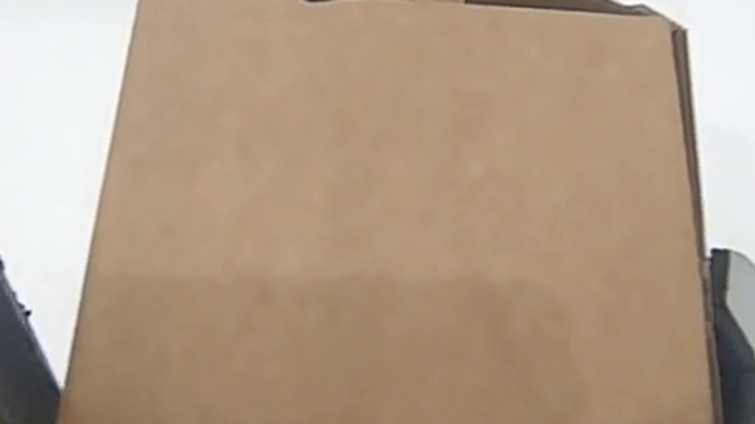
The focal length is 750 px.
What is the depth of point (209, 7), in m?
0.113
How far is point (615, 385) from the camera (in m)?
0.090
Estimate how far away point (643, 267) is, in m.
0.097
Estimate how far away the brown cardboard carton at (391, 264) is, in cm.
9.8
